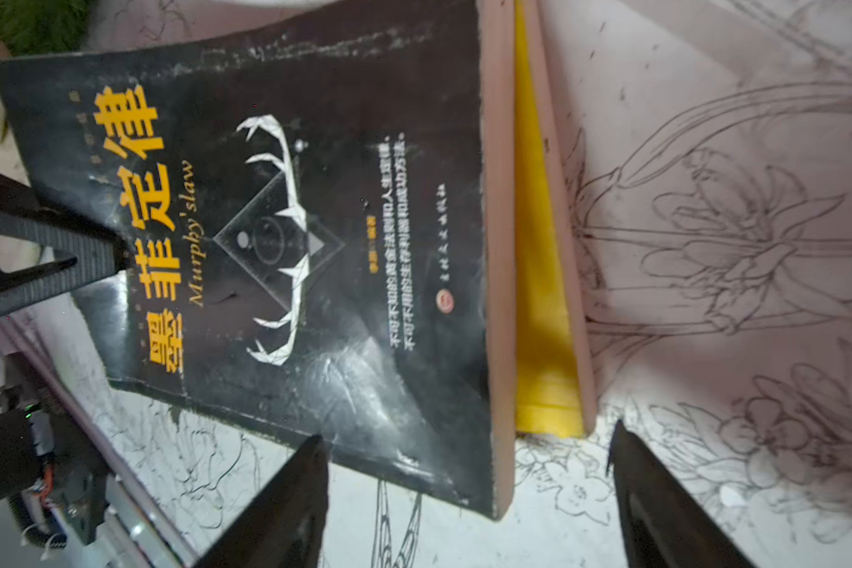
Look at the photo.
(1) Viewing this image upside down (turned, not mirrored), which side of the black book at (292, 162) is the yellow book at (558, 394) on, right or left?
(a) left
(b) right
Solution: a
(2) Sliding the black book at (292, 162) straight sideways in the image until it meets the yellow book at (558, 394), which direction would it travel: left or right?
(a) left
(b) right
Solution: b
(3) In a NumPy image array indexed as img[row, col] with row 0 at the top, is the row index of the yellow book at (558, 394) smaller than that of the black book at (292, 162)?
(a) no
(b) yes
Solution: a
